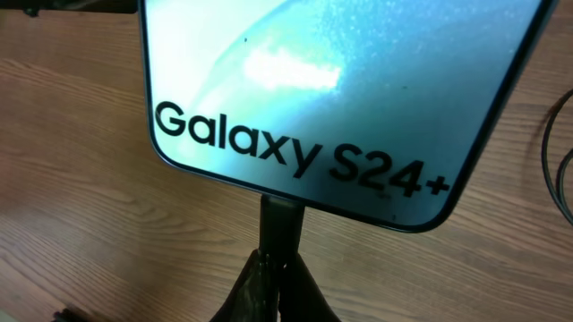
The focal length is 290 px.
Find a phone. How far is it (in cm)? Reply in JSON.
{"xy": [327, 99], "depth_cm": 5.7}
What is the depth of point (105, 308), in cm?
45.0
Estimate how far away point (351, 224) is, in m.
0.369
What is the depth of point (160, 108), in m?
0.068
